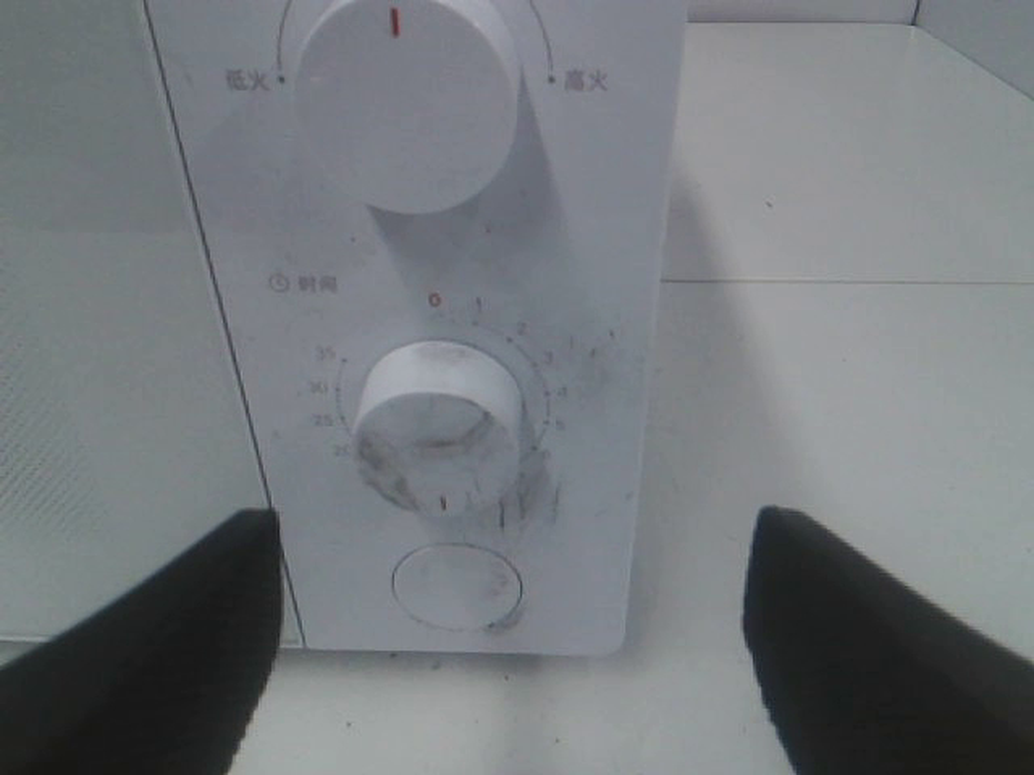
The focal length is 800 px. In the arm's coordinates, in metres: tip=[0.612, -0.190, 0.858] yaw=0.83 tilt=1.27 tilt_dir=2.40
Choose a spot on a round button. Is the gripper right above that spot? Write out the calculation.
Round button: pixel (458, 585)
Going straight down, the gripper lands: below the picture
Error right in the picture ≈ -0.013 m
Error up in the picture ≈ 0.059 m
Picture right, in the arm's axes = (cos(yaw), sin(yaw)) = (cos(0.83), sin(0.83)) = (0.675, 0.738)
Picture up, in the arm's axes = (-sin(yaw), cos(yaw)) = (-0.738, 0.675)
Move = error right × picture right + error up × picture up = -0.013 × (0.675, 0.738) + 0.059 × (-0.738, 0.675) = (-0.052, 0.030) m
Target = tip + move = (0.612, -0.190) + (-0.052, 0.030) = (0.560, -0.160) m
Length of the move = √((-0.052)² + 0.030²) = 0.060 m
Lined up (within 0.02 m)? 0.060 ≥ 0.02, so no
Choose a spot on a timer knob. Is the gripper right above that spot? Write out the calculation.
Timer knob: pixel (438, 430)
Going straight down, the gripper lands: below the picture
Error right in the picture ≈ -0.015 m
Error up in the picture ≈ 0.047 m
Picture right, in the arm's axes = (cos(yaw), sin(yaw)) = (cos(0.83), sin(0.83)) = (0.675, 0.738)
Picture up, in the arm's axes = (-sin(yaw), cos(yaw)) = (-0.738, 0.675)
Move = error right × picture right + error up × picture up = -0.015 × (0.675, 0.738) + 0.047 × (-0.738, 0.675) = (-0.045, 0.021) m
Target = tip + move = (0.612, -0.190) + (-0.045, 0.021) = (0.567, -0.169) m
Length of the move = √((-0.045)² + 0.021²) = 0.050 m
Lined up (within 0.02 m)? 0.050 ≥ 0.02, so no
